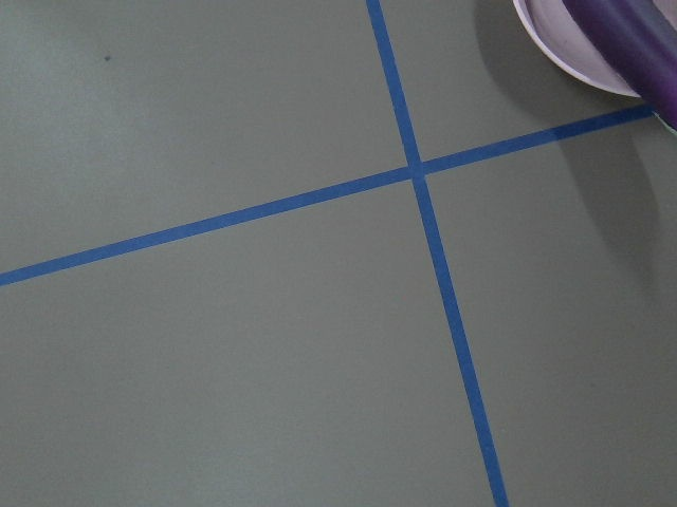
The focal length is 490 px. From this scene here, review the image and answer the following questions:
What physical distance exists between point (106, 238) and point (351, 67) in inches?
9.37

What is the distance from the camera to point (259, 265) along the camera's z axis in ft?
1.257

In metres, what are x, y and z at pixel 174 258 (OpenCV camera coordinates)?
(-0.131, 0.002, 0.390)

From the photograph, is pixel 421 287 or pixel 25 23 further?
pixel 25 23

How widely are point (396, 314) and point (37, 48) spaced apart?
14.44 inches

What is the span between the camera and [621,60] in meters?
0.316

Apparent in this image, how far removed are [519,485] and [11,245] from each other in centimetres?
44.4

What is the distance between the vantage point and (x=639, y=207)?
354mm

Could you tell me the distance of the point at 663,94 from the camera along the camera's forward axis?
302 millimetres

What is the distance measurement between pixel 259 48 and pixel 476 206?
0.685 ft

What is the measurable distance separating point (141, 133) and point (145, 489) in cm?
28.5

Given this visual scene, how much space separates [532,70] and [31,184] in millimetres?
407

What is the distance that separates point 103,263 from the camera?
39.7cm

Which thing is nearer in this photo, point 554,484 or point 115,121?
point 554,484

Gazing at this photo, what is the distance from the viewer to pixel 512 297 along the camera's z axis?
362mm

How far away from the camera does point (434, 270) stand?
369 millimetres

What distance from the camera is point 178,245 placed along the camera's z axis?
39.0cm

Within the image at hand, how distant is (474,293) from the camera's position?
365 mm

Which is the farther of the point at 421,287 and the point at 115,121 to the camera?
the point at 115,121

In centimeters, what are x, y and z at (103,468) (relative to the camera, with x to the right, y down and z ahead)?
(-19.0, 17.2, 39.4)

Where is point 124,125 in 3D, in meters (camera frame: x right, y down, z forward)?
(-0.173, -0.106, 0.396)
